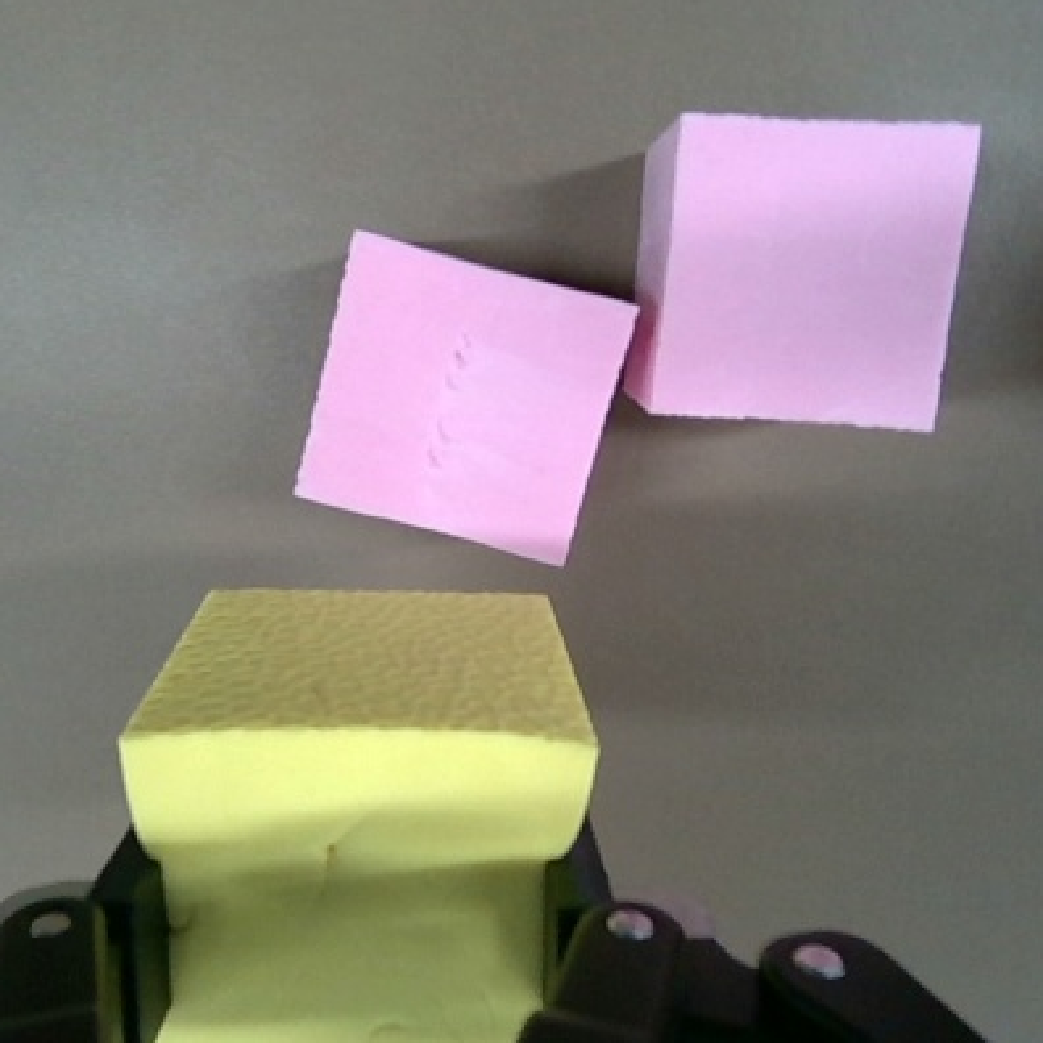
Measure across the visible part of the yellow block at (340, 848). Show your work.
True size ≈ 5.4 cm
Edges: (148, 848), (564, 848)
Size in pixels = 564 - 148 = 416 px
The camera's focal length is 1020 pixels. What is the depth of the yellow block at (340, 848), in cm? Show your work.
Distance from the camera = focal length × true size / size in pixels = 1020 × 5.4 / 416 = 13.2 cm
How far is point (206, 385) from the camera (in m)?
0.289
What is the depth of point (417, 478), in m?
0.227
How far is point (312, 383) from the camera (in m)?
0.286
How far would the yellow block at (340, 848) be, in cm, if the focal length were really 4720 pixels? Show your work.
Distance from the camera = focal length × true size / size in pixels = 4720 × 5.4 / 416 = 61.3 cm
